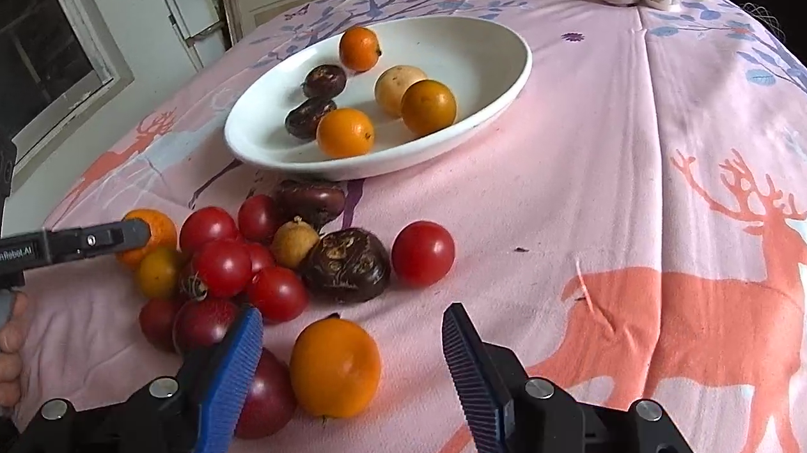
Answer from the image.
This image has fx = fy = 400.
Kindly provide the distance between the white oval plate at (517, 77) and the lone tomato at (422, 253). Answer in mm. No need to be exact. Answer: 151
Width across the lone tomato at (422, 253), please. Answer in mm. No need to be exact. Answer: 30
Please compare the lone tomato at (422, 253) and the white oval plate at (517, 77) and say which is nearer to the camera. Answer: lone tomato
